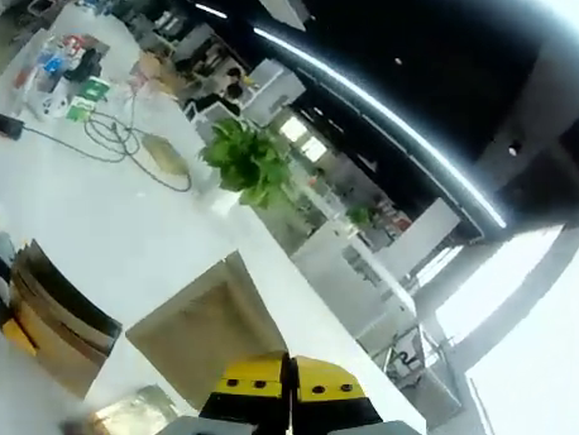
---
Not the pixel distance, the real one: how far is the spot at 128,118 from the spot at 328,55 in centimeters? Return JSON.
{"estimate_cm": 395.2}
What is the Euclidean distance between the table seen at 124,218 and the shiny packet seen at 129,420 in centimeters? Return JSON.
{"estimate_cm": 42.8}
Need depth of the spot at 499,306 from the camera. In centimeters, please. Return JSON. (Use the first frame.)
{"estimate_cm": 192.9}
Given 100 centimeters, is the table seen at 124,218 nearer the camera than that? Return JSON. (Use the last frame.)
{"estimate": true}
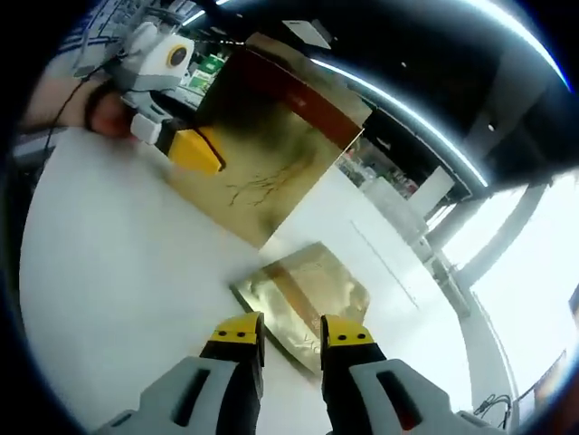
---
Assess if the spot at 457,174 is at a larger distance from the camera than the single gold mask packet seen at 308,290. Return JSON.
{"estimate": true}
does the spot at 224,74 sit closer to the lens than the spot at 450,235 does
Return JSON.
{"estimate": true}
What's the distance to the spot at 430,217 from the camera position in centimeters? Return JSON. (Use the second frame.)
{"estimate_cm": 464.4}
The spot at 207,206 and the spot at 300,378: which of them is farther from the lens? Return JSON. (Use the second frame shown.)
{"estimate": "spot at 207,206"}
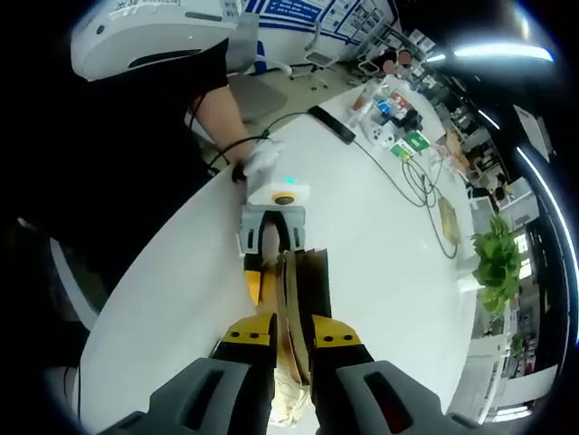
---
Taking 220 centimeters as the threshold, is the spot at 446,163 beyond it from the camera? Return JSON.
{"estimate": false}
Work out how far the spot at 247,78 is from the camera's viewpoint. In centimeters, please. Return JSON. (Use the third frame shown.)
{"estimate_cm": 108.3}
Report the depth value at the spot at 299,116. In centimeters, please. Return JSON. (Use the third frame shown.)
{"estimate_cm": 48.7}
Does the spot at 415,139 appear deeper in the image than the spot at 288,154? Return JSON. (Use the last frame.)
{"estimate": true}
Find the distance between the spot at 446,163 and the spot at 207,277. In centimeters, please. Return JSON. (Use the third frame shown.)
{"estimate_cm": 136.0}
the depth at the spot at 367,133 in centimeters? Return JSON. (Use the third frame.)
{"estimate_cm": 59.1}
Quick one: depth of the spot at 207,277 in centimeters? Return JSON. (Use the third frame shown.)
{"estimate_cm": 25.4}
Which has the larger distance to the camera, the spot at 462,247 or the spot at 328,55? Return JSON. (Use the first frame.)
{"estimate": "spot at 462,247"}
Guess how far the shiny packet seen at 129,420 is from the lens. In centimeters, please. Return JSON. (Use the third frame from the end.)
{"estimate_cm": 22.0}
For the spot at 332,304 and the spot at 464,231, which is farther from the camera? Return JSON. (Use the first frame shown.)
{"estimate": "spot at 464,231"}
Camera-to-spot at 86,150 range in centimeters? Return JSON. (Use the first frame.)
{"estimate_cm": 54.6}
